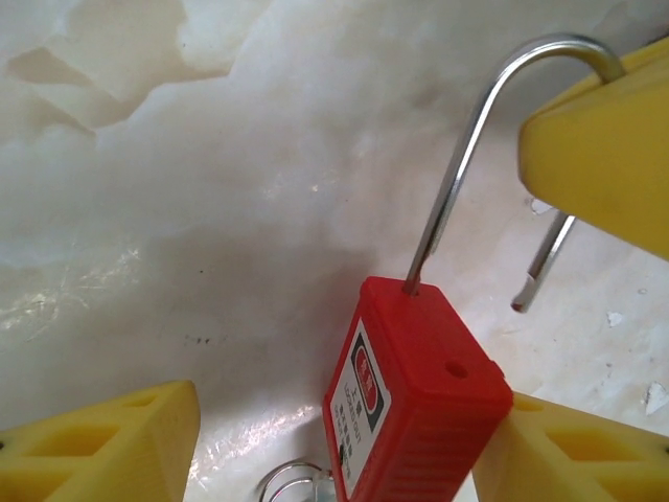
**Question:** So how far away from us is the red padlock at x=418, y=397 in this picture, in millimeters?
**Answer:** 69 mm

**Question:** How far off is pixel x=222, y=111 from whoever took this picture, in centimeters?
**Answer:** 10.2 cm

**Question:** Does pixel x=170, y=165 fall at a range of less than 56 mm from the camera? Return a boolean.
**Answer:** false

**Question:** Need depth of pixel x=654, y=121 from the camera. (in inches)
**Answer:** 2.4 in

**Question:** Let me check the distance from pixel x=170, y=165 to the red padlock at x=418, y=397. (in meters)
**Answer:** 0.076 m

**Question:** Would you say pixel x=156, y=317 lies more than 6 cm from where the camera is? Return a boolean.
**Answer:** true

